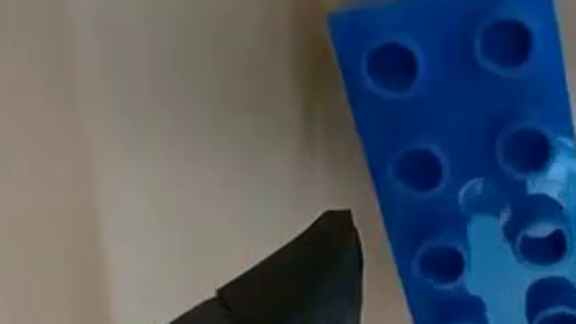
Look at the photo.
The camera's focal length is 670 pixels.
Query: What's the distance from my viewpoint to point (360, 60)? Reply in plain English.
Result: Point (360, 60) sits about 97 mm away.
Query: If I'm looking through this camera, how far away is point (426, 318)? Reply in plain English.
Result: Point (426, 318) sits about 111 mm away.
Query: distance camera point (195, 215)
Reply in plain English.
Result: About 141 mm.
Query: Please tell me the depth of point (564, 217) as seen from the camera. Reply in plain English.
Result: Approximately 99 mm.
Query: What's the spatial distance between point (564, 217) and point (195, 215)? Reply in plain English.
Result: 73 mm
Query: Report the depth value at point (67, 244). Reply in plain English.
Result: Estimated at 150 mm.
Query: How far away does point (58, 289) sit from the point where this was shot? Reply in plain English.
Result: Maybe 155 mm.
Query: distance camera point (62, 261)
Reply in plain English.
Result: Maybe 152 mm.
